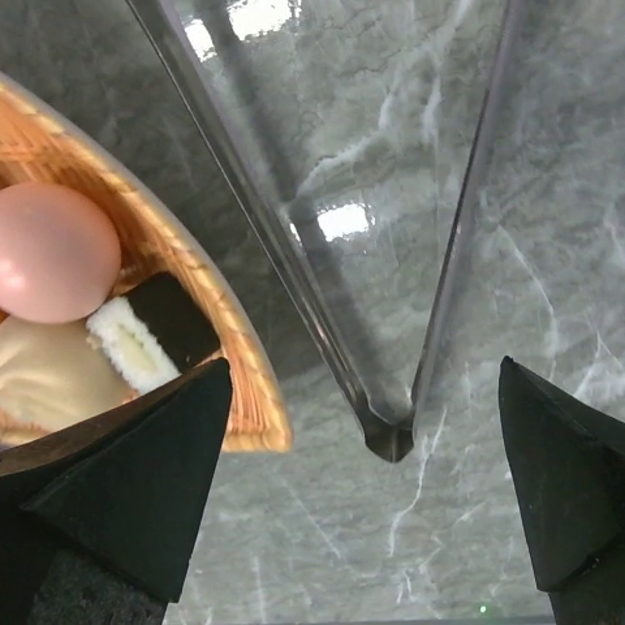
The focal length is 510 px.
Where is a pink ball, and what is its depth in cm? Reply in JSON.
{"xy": [41, 246], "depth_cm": 16.5}
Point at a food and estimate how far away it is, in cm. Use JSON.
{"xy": [154, 332], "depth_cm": 19.1}
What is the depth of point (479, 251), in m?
0.199
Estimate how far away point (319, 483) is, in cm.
28.9
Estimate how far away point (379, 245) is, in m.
0.203
